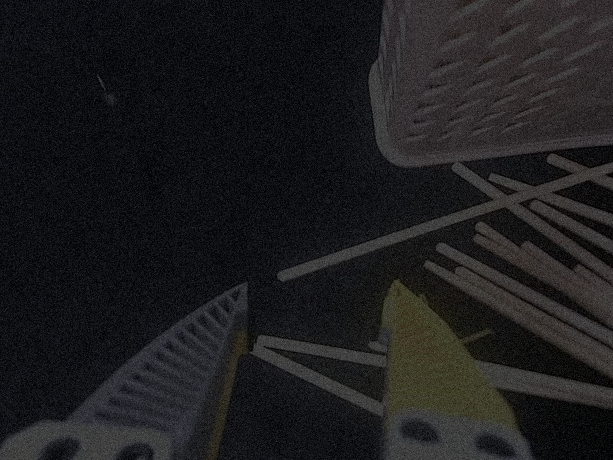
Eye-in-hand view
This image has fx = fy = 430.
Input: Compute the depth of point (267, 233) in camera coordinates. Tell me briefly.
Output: 247 mm, roughly.
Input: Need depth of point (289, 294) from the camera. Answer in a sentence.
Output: It's roughly 238 mm from the lens.
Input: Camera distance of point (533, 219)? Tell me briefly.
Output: Maybe 236 mm.
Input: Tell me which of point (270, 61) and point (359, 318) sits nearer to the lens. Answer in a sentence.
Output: Point (359, 318) is nearer the lens.
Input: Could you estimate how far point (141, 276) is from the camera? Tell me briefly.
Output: Roughly 248 mm from the viewpoint.
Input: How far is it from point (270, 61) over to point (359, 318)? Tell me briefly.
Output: Close to 164 mm.
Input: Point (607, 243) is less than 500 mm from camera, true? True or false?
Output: True.
